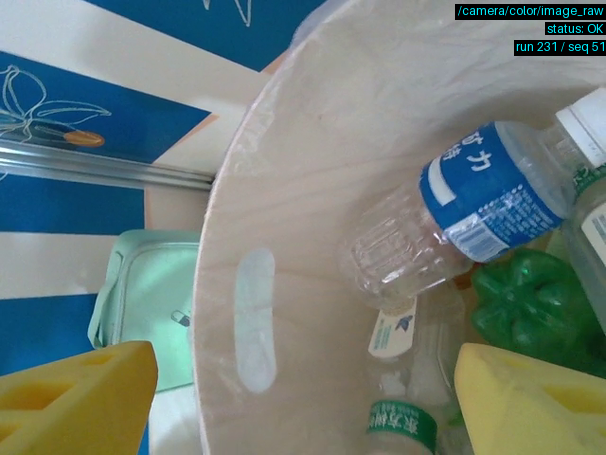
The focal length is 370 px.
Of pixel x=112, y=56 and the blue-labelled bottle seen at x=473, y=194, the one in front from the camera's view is the blue-labelled bottle seen at x=473, y=194.
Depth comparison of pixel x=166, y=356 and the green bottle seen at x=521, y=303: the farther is pixel x=166, y=356.
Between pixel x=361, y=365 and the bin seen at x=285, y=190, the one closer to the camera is the bin seen at x=285, y=190.
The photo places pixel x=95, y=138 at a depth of 61.6 cm.
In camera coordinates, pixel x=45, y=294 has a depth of 61.9 cm.
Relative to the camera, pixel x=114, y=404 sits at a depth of 7.5 cm.
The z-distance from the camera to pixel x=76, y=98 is 49.8 cm.
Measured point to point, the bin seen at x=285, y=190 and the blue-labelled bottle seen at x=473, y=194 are 10.2 cm apart.
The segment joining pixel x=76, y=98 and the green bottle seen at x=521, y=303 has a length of 56.1 cm.
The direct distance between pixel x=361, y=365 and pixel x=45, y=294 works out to 58.8 cm.
